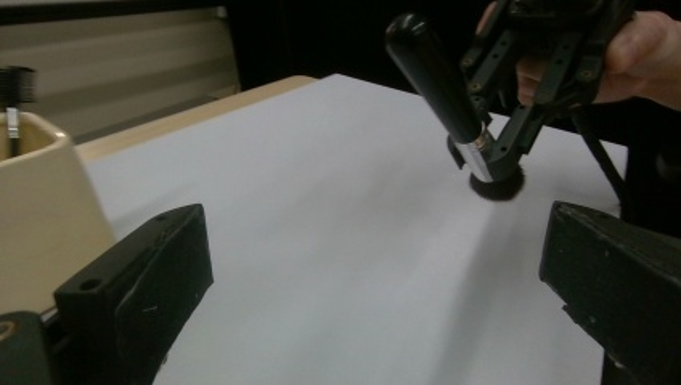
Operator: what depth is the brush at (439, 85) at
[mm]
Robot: 139 mm
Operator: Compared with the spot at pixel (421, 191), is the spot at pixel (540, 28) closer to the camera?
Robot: Yes
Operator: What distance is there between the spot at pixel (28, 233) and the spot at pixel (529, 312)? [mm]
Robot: 329 mm
